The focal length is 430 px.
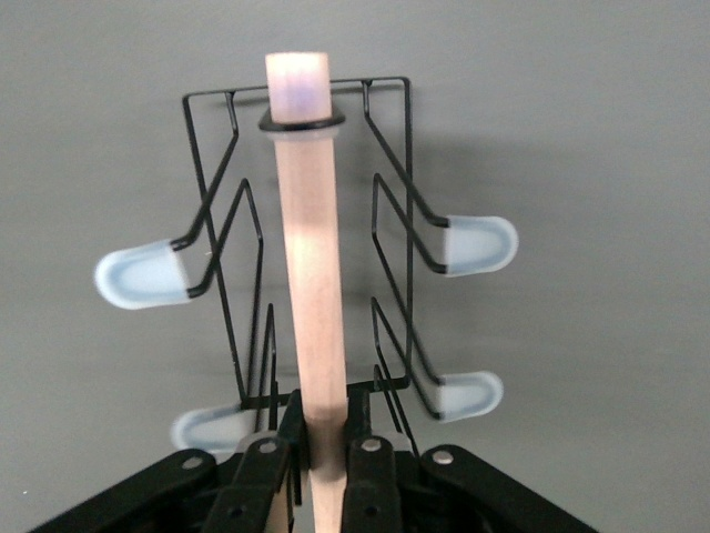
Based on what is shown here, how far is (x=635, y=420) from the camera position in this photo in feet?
1.350

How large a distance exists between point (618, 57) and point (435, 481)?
29.4cm

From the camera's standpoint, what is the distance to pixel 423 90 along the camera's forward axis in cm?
28.3

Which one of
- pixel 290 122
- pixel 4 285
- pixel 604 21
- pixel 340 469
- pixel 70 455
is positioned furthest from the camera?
pixel 70 455

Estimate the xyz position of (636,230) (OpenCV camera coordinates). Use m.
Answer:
(0.213, -0.031, 0.326)

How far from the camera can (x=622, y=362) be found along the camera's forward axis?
1.252 feet

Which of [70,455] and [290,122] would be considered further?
[70,455]

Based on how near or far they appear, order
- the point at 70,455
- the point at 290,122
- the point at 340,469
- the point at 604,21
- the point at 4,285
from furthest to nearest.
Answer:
the point at 70,455 > the point at 4,285 > the point at 604,21 > the point at 340,469 > the point at 290,122

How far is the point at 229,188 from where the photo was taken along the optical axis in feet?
1.024

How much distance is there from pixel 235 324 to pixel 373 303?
0.118 m

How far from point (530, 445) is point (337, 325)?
390mm

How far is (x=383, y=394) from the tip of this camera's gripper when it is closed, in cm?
23.8

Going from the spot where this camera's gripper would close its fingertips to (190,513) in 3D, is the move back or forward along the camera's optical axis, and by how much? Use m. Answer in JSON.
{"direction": "back", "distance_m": 0.058}

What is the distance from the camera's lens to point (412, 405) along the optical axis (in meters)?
0.404

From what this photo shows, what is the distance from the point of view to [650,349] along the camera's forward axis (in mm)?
375

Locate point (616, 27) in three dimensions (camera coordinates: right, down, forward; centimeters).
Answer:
(16.1, -15.3, 26.7)

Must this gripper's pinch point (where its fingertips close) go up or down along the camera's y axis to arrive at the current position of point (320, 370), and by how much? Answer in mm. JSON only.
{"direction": "up", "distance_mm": 34}

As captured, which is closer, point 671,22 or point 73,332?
point 671,22

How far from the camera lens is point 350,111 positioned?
0.949ft

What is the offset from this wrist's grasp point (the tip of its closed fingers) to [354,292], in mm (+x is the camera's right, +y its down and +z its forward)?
(7, -45, 187)

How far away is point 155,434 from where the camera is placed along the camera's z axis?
42.0 centimetres

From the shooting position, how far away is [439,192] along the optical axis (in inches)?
12.36

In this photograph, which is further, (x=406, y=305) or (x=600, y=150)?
(x=406, y=305)

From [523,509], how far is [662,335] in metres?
0.360

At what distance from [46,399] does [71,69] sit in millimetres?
300

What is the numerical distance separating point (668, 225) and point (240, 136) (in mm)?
324

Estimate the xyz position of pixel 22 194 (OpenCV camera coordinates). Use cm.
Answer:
(-24.7, -5.6, 31.4)
